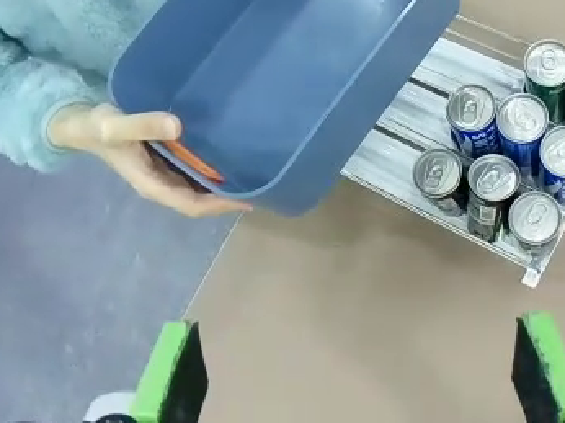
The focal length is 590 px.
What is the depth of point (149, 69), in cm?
53.0
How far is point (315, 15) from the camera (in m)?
0.574
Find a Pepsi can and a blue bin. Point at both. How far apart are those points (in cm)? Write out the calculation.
Pepsi can: at (472, 103), depth: about 58.2 cm
Blue bin: at (294, 33), depth: about 57.3 cm
Offset in the image plane: about 19.1 cm
Depth offset = 58.2 - 57.3 = 0.9 cm
Straight-line distance = sqrt(offset in the image plane^2 + depth offset^2) = sqrt(19.1^2 + 0.9^2) = 19.1 cm
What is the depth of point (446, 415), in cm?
62.7
